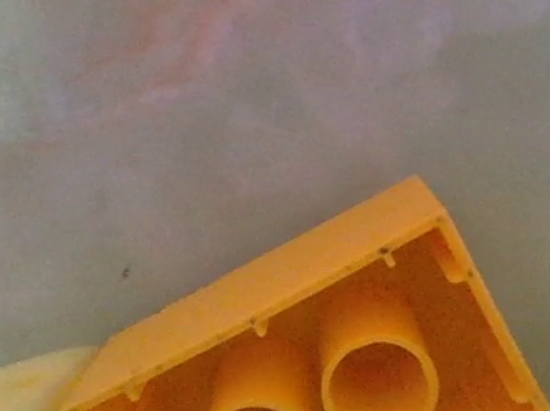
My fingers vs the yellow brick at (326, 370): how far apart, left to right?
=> Left 2 millimetres.
